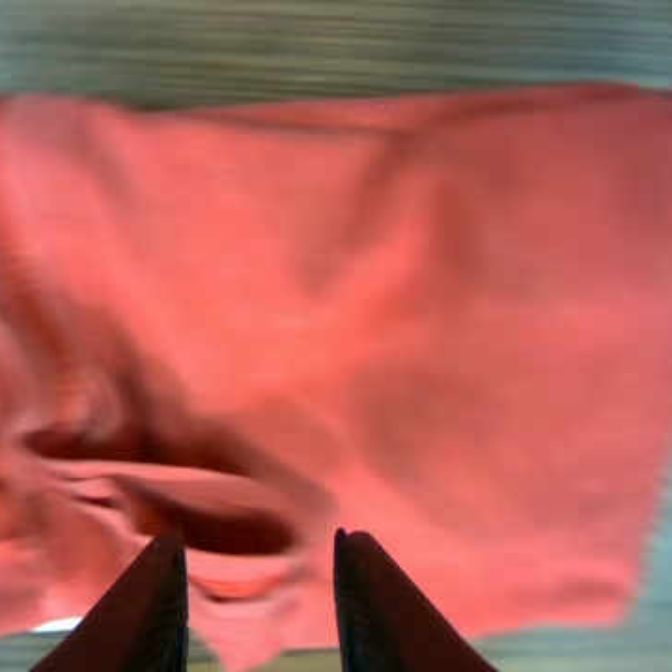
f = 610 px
The lateral and vertical move bringing the gripper in line with the red garment at (79, 323) is 0.051 metres left and 0.009 metres up.
Only counting the approach direction, the red garment at (79, 323) is forward of the fingertip plane by 0.071 metres.
